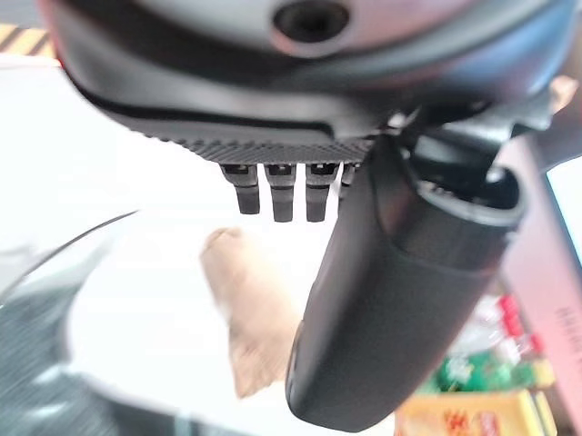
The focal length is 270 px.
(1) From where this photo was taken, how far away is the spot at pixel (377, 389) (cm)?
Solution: 8.8 centimetres
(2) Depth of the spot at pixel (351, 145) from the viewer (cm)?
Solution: 6.9 centimetres
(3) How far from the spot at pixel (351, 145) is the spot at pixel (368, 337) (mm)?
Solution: 51 millimetres
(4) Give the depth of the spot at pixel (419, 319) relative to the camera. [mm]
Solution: 67 millimetres
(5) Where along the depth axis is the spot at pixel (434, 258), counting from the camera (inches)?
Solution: 2.3 inches
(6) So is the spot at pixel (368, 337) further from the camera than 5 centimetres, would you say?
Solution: yes
